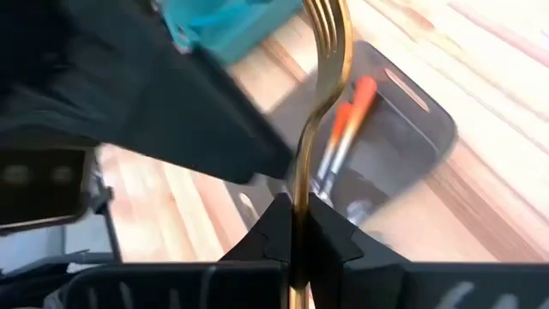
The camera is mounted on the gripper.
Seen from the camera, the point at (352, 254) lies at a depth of 6 cm.
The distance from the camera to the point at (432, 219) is 27 cm.
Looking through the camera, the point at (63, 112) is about 8 cm away.
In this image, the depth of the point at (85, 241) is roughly 53 cm.
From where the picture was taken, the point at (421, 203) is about 28 cm away.
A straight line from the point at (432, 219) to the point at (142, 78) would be 29 cm long.
